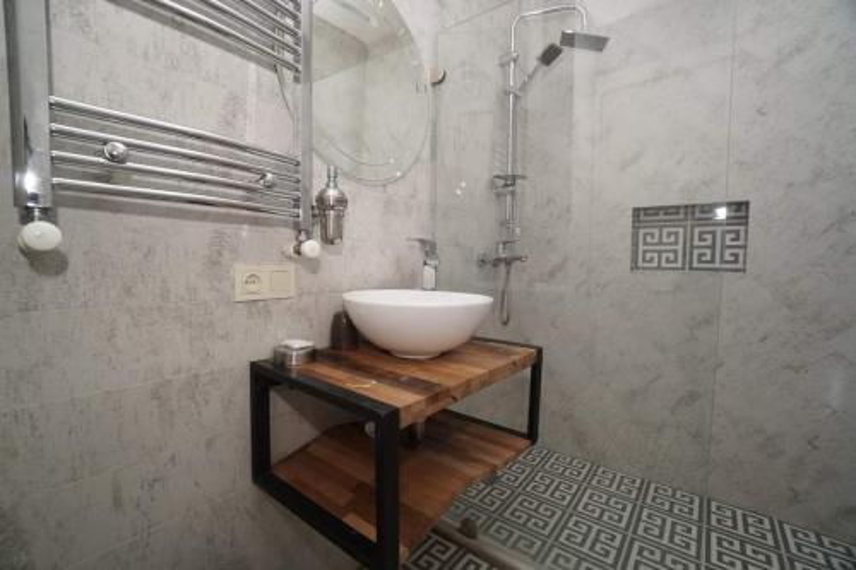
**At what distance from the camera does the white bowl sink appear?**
92.5 cm

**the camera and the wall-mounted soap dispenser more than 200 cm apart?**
Nope

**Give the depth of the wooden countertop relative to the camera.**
94.5 cm

